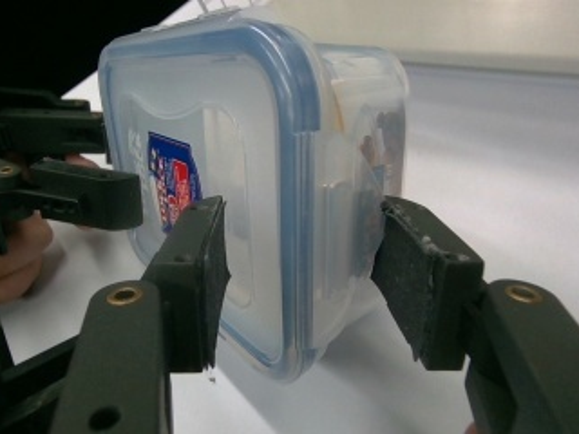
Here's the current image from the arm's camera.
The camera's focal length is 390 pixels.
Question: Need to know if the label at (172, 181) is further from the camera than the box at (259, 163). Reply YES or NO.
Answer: YES

